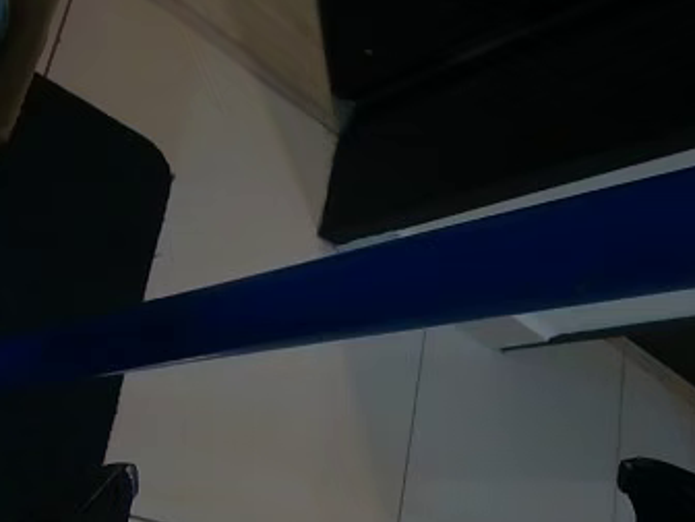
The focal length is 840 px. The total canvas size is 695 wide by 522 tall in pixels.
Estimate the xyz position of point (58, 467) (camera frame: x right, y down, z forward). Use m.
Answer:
(-0.233, 0.165, 0.641)

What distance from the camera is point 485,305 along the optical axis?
144mm

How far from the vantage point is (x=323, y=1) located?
954mm

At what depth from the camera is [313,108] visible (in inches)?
36.71

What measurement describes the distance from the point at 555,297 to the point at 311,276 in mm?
53

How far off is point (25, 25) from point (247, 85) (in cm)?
37.1

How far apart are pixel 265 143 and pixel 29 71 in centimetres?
40.4

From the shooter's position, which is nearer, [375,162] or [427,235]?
[427,235]

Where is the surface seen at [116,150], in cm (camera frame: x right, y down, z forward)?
(-21.1, -10.1, 74.9)

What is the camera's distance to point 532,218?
0.447 feet

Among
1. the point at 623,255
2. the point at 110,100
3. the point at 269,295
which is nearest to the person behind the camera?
the point at 623,255

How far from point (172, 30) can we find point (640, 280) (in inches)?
30.18

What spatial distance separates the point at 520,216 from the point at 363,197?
748 millimetres

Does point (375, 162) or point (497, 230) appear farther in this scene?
point (375, 162)

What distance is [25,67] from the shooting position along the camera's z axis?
1.613 ft

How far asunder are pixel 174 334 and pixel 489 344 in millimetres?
886

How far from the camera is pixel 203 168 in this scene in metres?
0.82

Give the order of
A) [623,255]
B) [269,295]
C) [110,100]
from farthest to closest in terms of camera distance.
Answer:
[110,100] > [269,295] > [623,255]

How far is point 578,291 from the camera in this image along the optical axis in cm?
13.3

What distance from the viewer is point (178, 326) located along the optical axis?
19.5 cm

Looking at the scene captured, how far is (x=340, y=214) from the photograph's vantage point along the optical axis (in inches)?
35.16

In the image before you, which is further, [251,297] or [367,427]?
[367,427]

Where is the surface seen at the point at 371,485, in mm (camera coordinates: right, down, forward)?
(25, 245, 893)
